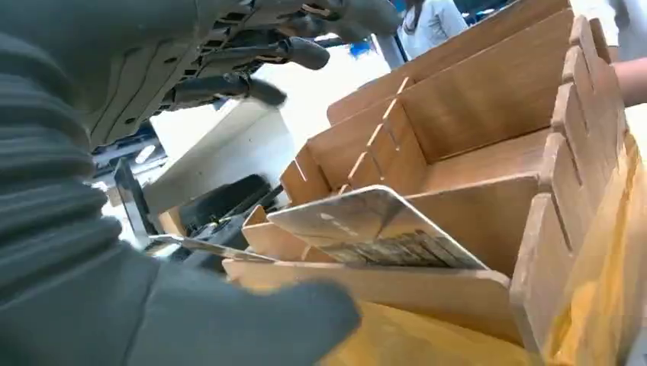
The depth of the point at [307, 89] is 557 mm.
